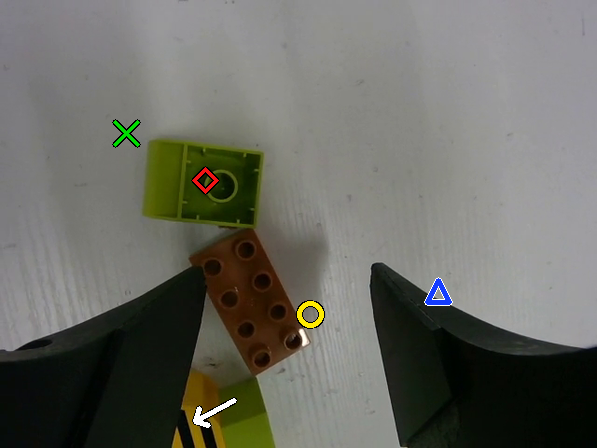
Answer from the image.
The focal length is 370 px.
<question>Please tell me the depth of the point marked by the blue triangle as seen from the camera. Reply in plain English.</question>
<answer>Measured from the camera, the point marked by the blue triangle is 20.2 centimetres away.</answer>
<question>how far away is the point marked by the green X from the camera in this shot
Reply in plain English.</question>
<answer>The point marked by the green X has a depth from the camera of 15.8 centimetres.</answer>
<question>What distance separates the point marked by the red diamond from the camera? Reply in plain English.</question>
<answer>Seen from the camera, the point marked by the red diamond lies at a depth of 14.7 centimetres.</answer>
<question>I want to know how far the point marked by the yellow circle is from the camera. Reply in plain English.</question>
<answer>The point marked by the yellow circle is at a depth of 18.4 centimetres.</answer>
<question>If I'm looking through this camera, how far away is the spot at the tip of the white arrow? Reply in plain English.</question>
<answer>The distance between the lens and the spot at the tip of the white arrow is 14.3 centimetres.</answer>
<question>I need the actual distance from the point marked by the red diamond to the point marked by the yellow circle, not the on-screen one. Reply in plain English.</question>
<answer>The distance from the point marked by the red diamond to the point marked by the yellow circle is 8.4 centimetres.</answer>
